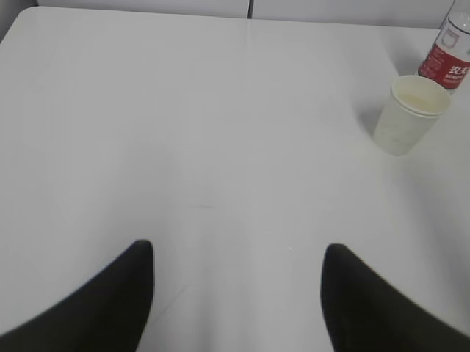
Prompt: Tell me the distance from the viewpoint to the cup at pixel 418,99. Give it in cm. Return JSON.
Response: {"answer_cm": 43.8}

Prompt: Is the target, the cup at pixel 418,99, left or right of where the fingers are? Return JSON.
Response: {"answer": "right"}

